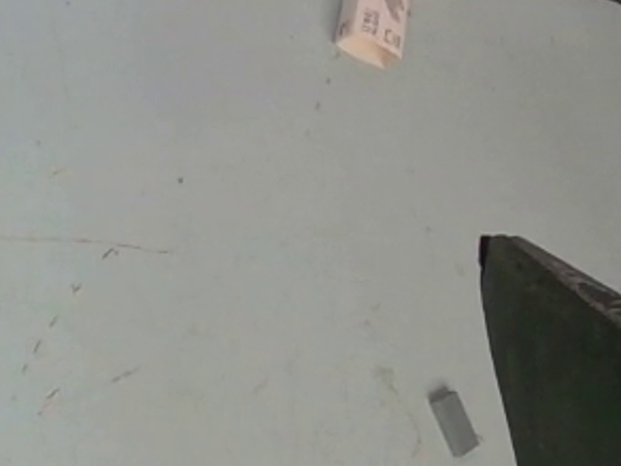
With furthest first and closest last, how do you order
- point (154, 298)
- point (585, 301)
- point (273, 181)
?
point (273, 181) > point (154, 298) > point (585, 301)

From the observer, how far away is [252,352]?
1.257 feet

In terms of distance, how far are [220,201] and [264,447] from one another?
103 mm

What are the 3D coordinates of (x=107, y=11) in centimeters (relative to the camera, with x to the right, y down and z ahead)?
(-8.8, -9.5, 38.1)

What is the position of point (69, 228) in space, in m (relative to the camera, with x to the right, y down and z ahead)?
(-0.095, -0.002, 0.351)

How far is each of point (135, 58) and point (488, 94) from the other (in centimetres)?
20.3

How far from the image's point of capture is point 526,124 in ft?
1.655

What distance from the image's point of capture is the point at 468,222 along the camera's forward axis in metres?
0.465

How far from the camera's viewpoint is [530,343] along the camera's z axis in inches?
5.17

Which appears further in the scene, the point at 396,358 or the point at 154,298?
the point at 396,358

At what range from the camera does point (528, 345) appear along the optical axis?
0.430ft

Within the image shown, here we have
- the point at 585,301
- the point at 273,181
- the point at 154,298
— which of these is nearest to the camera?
the point at 585,301

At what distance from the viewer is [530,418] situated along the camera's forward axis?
0.133 metres

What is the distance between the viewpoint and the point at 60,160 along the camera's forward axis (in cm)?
35.6

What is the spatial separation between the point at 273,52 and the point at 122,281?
13.5 cm

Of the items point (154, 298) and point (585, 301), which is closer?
point (585, 301)

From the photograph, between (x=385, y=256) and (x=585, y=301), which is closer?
(x=585, y=301)

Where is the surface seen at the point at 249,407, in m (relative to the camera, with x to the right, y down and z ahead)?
(-0.026, 0.070, 0.378)

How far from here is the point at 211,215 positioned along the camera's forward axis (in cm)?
38.7

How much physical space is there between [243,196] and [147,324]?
72 mm

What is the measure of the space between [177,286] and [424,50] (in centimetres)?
19.3

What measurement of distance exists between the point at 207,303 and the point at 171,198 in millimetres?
46

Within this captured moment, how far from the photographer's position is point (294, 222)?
408 mm
